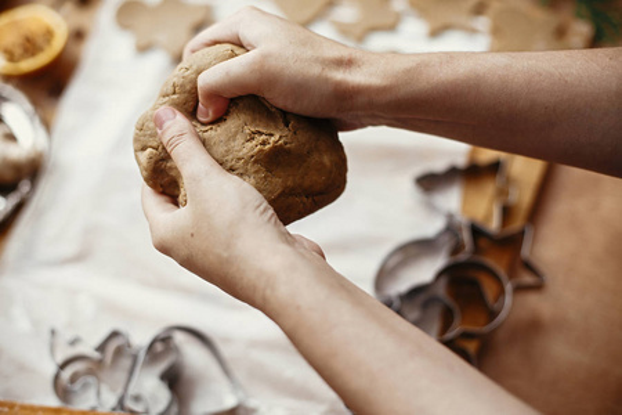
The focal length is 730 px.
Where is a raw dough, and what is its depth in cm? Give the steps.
Pixel: (248, 144)
Endpoints: (151, 108), (344, 180)
Apparent size = sqrt((344 - 151)^2 + (180 - 108)^2) = 206 px
Physical size ≈ 14.0 cm
Distance = focal length * physical size / apparent size = 730 * 14.0 / 206 = 49.6 cm
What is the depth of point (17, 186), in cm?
71.1
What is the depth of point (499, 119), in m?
0.50
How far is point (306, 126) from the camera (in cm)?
50.2
